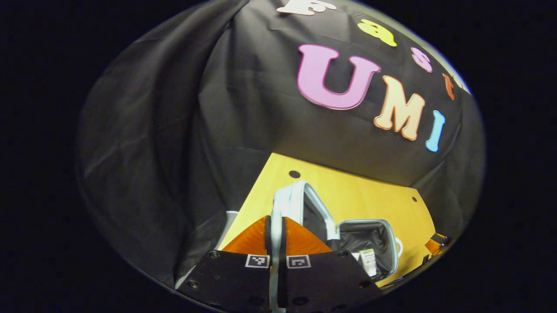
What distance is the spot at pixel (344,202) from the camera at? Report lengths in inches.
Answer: The depth is 19.0 in.
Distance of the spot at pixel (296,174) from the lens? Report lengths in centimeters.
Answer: Depth: 58.8 cm.
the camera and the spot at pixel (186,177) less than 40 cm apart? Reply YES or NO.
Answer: NO
